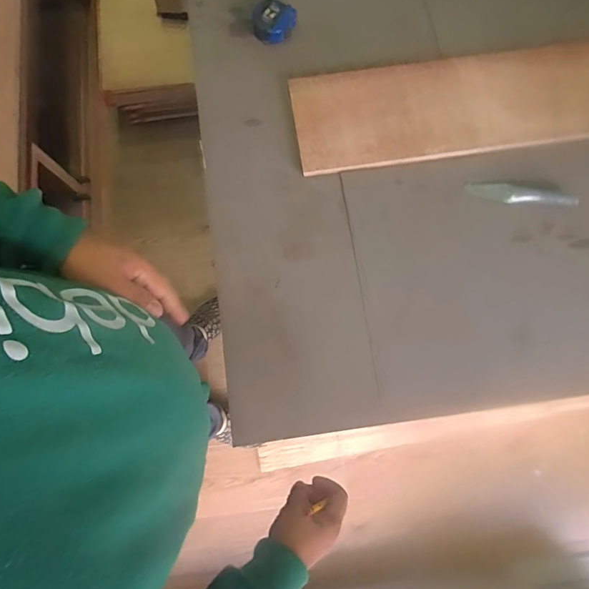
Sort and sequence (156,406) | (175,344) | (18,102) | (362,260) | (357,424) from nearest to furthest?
(156,406) → (175,344) → (357,424) → (362,260) → (18,102)

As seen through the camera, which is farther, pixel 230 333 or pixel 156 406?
pixel 230 333

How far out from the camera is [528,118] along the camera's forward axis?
0.77m

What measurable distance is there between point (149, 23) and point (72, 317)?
1.19 meters

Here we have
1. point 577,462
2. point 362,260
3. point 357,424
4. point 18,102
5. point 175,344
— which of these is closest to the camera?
point 175,344

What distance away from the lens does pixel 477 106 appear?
768 millimetres

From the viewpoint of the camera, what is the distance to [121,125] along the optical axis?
4.424ft

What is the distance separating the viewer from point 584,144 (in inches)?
30.35

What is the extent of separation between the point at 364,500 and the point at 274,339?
716 mm

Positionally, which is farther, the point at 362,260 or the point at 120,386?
the point at 362,260

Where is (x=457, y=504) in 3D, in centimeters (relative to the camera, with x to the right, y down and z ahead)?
(47.1, 60.5, 117.6)

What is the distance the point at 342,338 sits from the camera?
2.460 ft

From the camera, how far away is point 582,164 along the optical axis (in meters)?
0.77

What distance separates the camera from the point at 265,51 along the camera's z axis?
0.81 metres

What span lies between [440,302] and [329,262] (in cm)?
21.8

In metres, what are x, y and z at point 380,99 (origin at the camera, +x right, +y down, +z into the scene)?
(0.164, -0.370, 0.773)

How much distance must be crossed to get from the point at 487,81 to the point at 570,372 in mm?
556

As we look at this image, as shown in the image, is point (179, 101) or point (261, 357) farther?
point (179, 101)

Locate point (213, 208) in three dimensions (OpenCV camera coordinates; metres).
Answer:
(-0.148, -0.157, 0.744)

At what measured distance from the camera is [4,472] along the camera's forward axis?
7.38 inches

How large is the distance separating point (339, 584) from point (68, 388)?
1.19 meters

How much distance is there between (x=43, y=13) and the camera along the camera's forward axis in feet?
4.22

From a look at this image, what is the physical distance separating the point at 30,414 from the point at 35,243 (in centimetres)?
21.3
